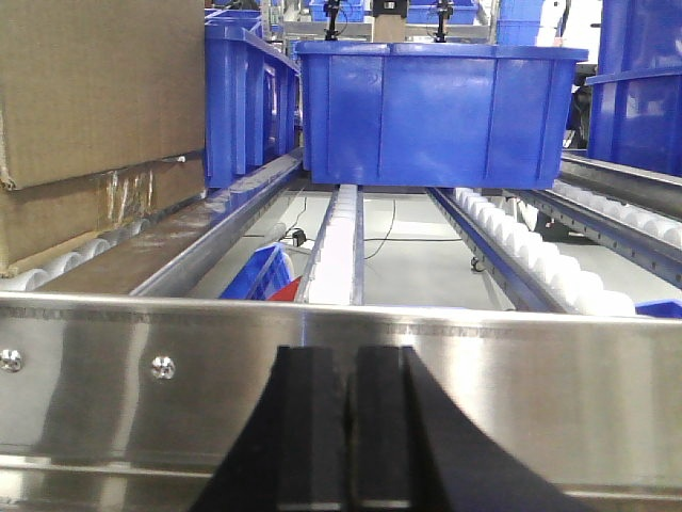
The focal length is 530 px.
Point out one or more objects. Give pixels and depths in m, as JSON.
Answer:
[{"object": "carton", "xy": [101, 91], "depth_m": 0.360}]

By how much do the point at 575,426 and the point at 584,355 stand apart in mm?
29

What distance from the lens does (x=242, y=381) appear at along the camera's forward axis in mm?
210

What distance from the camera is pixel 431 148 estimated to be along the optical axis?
67.5 centimetres

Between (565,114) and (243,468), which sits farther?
(565,114)

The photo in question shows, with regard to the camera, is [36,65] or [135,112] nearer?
[36,65]

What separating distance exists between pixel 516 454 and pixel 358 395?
0.145m

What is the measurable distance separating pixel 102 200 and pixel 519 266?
31.2cm

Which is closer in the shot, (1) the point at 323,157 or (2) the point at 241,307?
(2) the point at 241,307

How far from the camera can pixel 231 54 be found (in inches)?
21.70

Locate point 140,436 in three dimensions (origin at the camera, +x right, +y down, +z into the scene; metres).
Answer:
(-0.079, 0.081, 0.213)

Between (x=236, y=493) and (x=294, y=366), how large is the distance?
3.1 centimetres

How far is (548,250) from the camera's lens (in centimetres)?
41.2

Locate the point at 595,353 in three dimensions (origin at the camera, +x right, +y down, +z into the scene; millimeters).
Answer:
(100, 47, 206)

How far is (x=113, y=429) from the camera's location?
21.2 cm

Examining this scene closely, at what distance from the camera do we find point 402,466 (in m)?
0.079

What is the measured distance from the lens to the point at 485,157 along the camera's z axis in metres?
0.674

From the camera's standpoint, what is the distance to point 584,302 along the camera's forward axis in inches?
11.74
